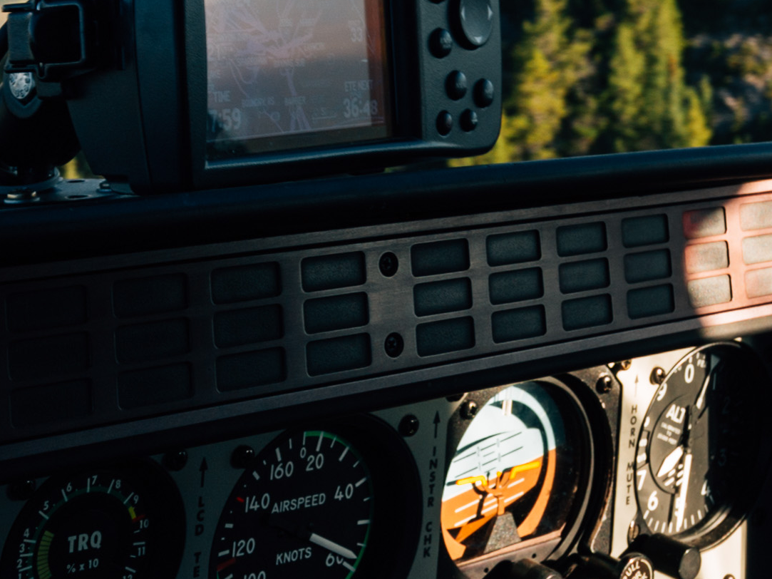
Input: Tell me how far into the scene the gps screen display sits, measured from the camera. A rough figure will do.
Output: 0.43 metres
